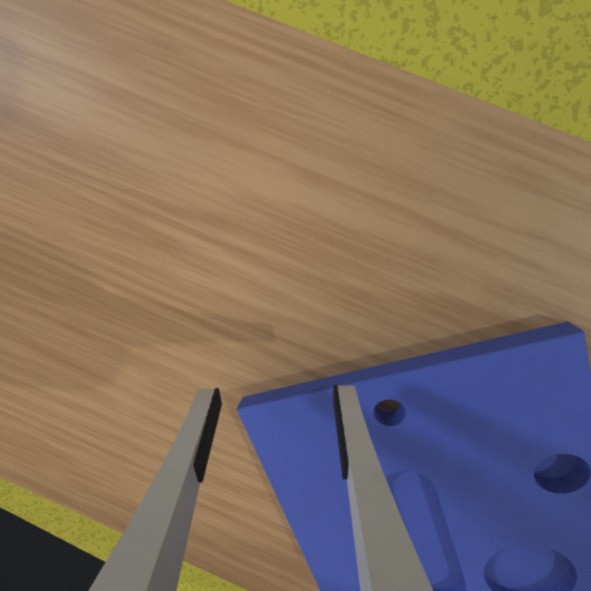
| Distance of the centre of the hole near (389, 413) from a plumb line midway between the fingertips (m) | 0.048 |
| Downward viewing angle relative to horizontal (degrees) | 70 |
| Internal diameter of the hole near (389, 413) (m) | 0.013 |
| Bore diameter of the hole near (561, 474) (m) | 0.021 |
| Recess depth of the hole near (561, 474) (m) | 0.008 |
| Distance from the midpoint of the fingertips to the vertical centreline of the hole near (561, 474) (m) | 0.122 |
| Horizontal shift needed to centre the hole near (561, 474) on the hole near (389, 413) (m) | 0.074 |
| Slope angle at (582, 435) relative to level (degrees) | 0 |
